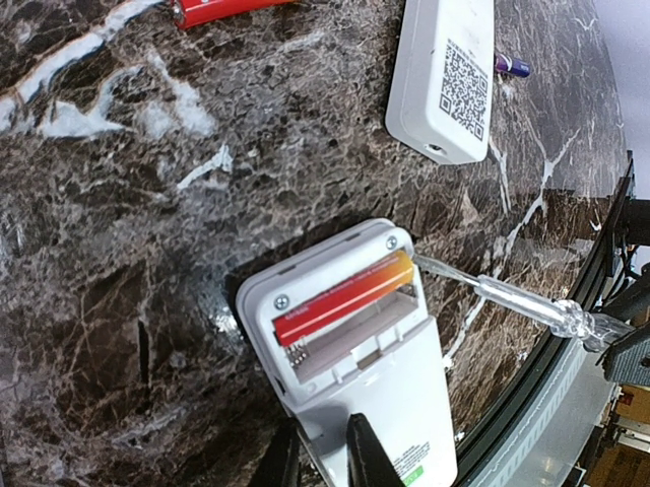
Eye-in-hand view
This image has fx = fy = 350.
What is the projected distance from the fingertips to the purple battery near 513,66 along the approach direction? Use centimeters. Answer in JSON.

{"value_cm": 10.6}

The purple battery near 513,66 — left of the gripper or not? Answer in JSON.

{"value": false}

